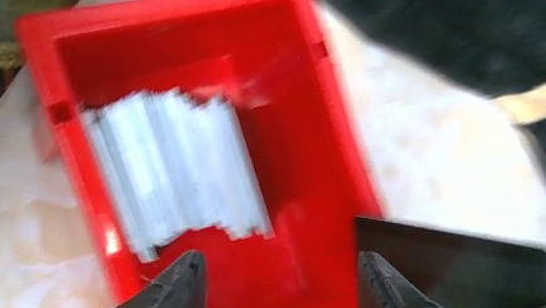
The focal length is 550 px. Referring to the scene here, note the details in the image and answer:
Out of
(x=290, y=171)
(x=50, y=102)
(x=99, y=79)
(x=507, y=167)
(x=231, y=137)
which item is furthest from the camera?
(x=507, y=167)

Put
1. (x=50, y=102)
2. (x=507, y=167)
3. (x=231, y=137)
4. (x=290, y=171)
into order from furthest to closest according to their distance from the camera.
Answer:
(x=507, y=167) → (x=290, y=171) → (x=231, y=137) → (x=50, y=102)

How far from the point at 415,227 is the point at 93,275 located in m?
0.151

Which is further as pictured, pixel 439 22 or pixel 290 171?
pixel 439 22

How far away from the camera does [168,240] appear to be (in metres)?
0.200

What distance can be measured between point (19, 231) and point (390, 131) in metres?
0.220

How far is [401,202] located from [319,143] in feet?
0.370

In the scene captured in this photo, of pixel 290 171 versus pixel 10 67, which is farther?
pixel 290 171

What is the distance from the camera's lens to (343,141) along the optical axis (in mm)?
239

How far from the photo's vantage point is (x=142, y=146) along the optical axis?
7.94 inches

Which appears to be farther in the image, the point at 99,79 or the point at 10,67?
the point at 99,79

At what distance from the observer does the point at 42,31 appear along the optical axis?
18.9cm

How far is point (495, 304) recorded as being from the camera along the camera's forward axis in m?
0.181

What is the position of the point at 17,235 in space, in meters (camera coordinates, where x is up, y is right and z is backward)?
(-0.037, -0.115, -0.246)

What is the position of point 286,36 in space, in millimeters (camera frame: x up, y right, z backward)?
(53, 6, -251)

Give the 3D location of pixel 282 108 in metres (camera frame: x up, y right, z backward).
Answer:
(0.022, 0.005, -0.273)

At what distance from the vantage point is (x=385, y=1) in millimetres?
326

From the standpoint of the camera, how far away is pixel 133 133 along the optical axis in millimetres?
200

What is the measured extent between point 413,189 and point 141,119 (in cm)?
20.3

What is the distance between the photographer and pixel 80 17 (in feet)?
0.643

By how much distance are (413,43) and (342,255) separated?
0.499 feet

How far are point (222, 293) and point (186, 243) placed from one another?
33mm

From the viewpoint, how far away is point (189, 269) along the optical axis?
0.124 metres
